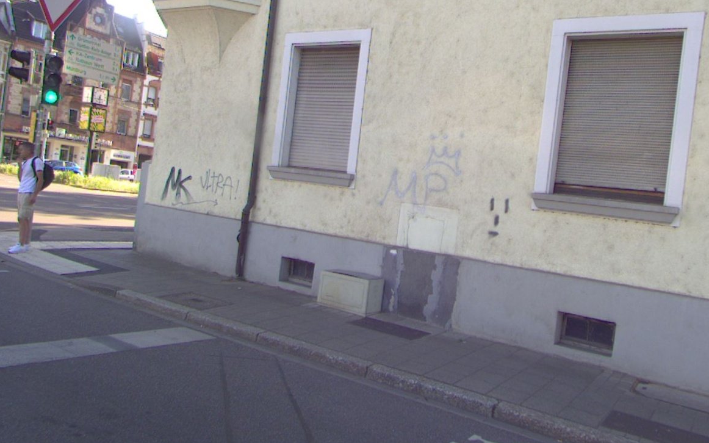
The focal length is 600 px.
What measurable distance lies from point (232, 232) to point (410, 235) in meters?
3.09

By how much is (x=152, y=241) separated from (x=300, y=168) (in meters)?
3.18

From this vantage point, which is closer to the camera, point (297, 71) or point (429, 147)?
point (429, 147)

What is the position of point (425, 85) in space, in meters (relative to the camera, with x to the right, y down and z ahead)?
(0.91, -1.65, 7.55)

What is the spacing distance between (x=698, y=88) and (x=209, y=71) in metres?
7.15

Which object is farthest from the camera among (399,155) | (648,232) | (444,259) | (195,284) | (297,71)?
(297,71)

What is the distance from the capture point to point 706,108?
227 inches

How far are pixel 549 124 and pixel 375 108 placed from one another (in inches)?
93.5

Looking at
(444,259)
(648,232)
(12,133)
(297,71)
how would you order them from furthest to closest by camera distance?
(12,133)
(297,71)
(444,259)
(648,232)

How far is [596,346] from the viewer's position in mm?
8801

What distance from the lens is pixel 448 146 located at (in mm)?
7377

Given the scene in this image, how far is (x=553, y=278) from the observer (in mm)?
6526

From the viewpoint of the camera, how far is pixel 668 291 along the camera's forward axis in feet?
19.5

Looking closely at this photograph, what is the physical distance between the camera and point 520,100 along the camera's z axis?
270 inches

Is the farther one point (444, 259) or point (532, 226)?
point (444, 259)

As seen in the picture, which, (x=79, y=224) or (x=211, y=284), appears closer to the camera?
(x=211, y=284)

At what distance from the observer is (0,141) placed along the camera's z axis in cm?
5643

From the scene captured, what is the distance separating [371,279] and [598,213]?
9.27 ft

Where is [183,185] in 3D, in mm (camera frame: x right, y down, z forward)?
(-2786, -565, 10057)

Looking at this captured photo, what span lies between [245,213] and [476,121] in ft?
12.3

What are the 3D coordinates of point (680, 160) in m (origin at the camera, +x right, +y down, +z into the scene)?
(3.29, -0.59, 5.89)

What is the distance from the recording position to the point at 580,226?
21.2 ft

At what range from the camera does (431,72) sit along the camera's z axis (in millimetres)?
7506
